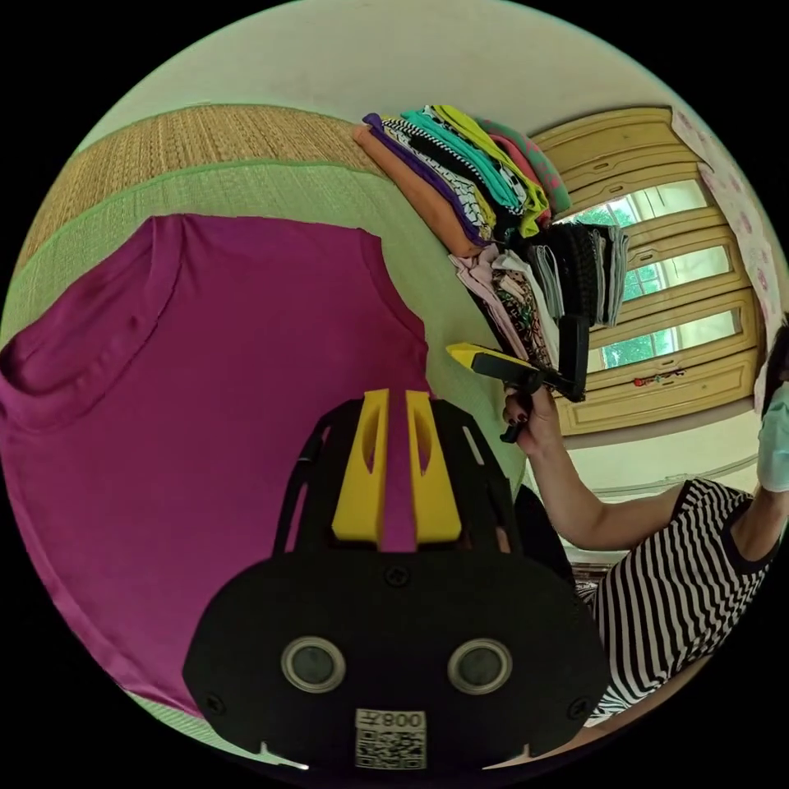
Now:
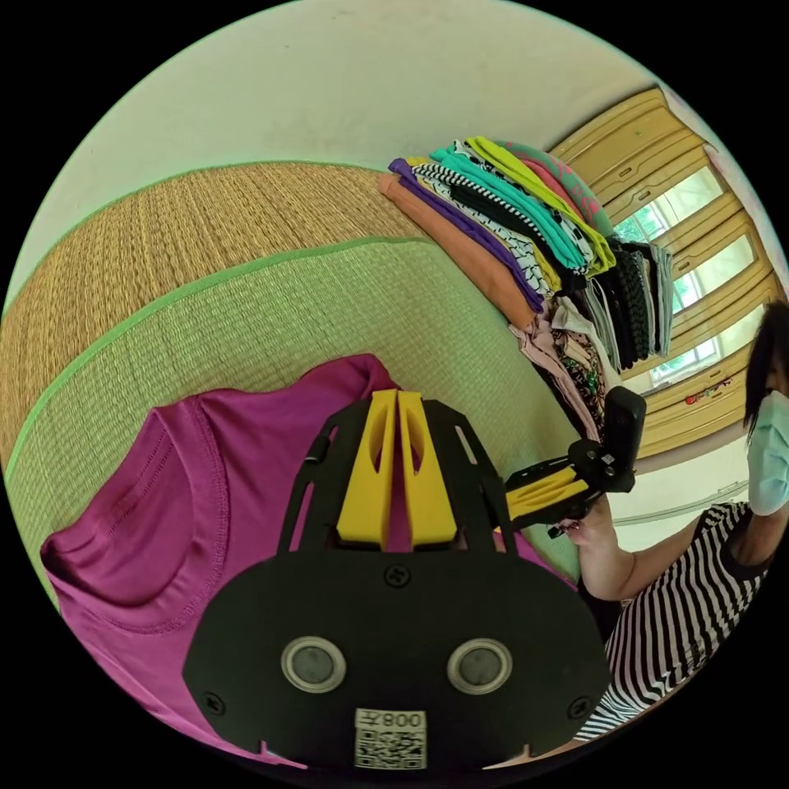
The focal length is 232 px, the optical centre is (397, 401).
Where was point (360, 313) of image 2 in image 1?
[310, 203]
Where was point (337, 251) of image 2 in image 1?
[303, 165]
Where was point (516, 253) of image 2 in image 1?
[458, 192]
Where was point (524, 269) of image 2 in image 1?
[464, 204]
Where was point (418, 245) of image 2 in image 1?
[374, 177]
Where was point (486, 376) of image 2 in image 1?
[413, 275]
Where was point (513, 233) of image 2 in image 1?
[458, 177]
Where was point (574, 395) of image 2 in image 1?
[508, 326]
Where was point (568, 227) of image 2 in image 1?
[506, 174]
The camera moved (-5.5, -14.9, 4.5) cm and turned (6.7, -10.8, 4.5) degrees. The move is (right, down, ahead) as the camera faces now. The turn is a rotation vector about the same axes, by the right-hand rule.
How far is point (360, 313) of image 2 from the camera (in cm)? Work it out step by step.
Match in image 1: (310, 203)
Lens distortion: too large to triangulate
Estimated depth ≈ 26.9 cm
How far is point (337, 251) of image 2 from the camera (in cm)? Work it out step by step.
Match in image 1: (303, 165)
Lens distortion: too large to triangulate
Estimated depth ≈ 28.3 cm
